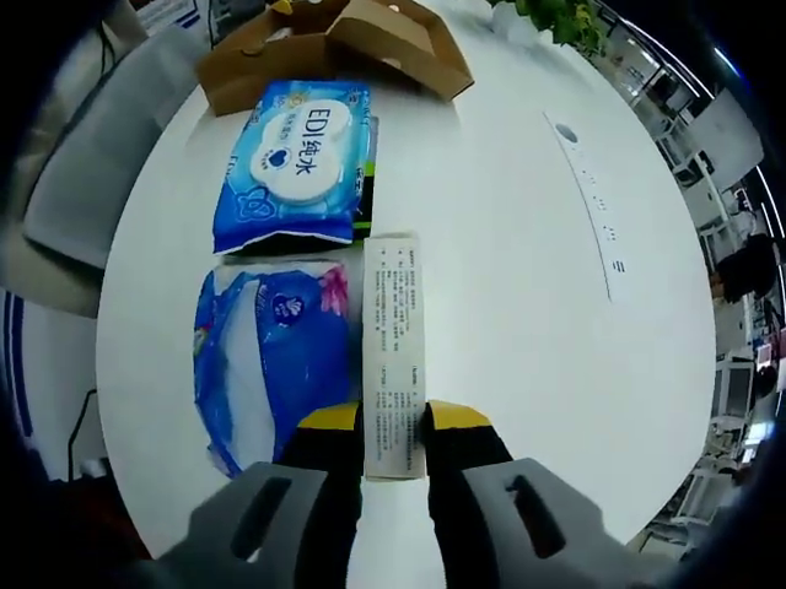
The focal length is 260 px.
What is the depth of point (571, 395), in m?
0.17
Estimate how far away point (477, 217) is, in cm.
20.5
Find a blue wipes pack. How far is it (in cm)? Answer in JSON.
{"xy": [295, 160], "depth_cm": 16.3}
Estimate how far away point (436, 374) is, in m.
0.17
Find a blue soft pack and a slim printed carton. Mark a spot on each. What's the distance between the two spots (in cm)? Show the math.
Blue soft pack: pixel (263, 344), depth ~ 10.6 cm
Slim printed carton: pixel (393, 351), depth ~ 11.2 cm
Offset in the image plane ~ 6.0 cm
Depth offset = 11.2 - 10.6 = 0.6 cm
Total distance = sqrt(offset in the image plane**2 + depth offset**2) = sqrt(6.0**2 + 0.6**2) = 6.0 cm
